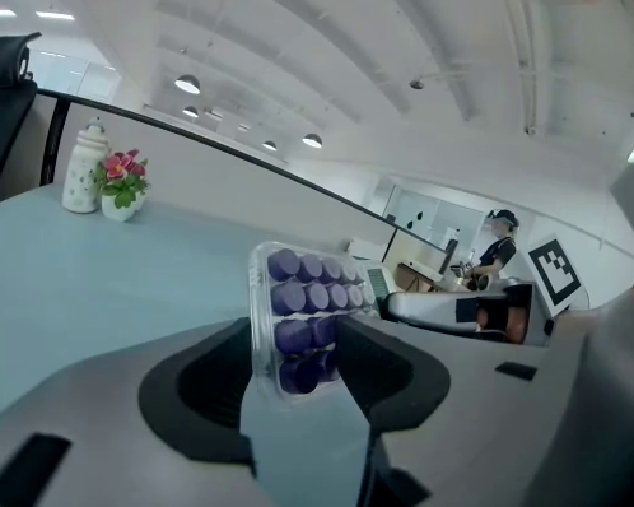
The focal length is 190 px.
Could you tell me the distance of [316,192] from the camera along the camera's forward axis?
0.82m

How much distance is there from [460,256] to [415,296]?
5345 mm

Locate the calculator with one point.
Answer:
(380, 283)

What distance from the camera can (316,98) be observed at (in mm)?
3777

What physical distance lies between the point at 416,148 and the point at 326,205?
3802 millimetres

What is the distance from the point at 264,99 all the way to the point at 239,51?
174.7 centimetres

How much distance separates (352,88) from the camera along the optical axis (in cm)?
321.8

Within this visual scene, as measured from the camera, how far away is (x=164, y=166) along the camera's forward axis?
17.49 inches

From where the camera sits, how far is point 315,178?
5708 mm

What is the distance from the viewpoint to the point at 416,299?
149 millimetres

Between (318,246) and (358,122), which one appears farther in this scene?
(358,122)

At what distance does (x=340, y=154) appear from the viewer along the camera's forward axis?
4.84 meters

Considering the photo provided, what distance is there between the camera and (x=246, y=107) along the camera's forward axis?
464.2 cm

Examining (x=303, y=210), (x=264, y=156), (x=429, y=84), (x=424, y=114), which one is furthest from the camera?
(x=264, y=156)

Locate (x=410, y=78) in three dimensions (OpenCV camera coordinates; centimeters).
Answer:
(176.6, -296.5, 241.3)

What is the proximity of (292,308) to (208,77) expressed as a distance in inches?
240.46

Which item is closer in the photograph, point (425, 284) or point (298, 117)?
point (425, 284)

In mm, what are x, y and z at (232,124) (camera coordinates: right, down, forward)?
(-2599, -4020, 4790)
